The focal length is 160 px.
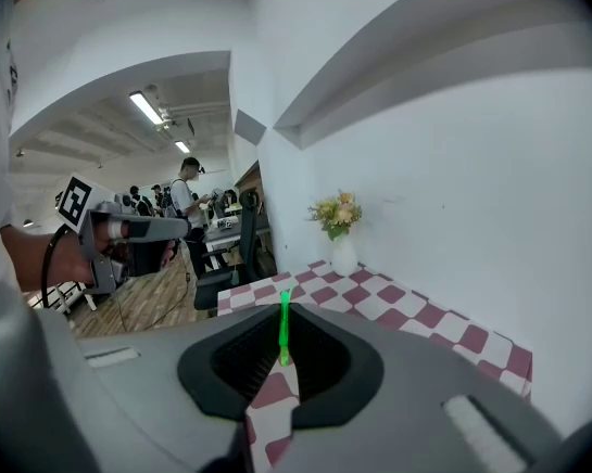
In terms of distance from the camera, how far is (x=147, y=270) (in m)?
0.202

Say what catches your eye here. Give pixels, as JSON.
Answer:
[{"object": "green stick", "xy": [285, 330]}]

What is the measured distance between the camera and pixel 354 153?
566 mm

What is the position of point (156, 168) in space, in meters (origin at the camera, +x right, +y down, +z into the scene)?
(-4.447, -2.120, 3.992)

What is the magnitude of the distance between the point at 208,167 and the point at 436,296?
604.3 cm

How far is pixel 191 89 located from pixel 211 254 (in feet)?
9.707

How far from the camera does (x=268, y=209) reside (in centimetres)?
124.2

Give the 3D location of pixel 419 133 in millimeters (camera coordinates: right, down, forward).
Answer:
(330, -264, 327)

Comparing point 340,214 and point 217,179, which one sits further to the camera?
point 217,179

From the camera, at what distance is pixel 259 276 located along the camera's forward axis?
1.230 meters

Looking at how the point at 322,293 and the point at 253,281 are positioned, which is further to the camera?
the point at 253,281

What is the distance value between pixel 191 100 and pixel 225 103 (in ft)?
2.547

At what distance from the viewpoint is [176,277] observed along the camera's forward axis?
2.384 metres

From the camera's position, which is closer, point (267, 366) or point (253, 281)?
point (267, 366)

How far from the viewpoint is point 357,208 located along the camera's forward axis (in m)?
0.535

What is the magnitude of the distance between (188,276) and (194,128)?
368.5 centimetres

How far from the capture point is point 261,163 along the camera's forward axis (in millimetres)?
1160

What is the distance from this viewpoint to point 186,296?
1861 mm
